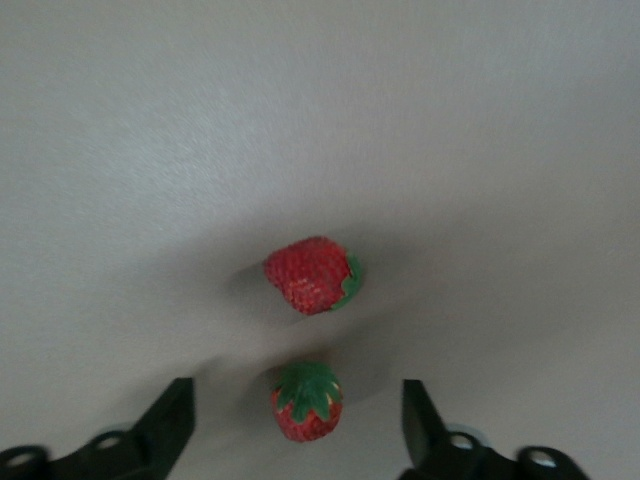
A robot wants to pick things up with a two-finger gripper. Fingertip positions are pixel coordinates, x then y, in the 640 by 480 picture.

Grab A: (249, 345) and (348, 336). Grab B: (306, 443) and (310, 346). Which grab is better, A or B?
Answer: B

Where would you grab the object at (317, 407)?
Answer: [[247, 409], [363, 380]]

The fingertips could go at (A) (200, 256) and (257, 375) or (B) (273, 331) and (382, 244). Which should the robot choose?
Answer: B

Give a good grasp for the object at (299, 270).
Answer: [[263, 310], [363, 228]]

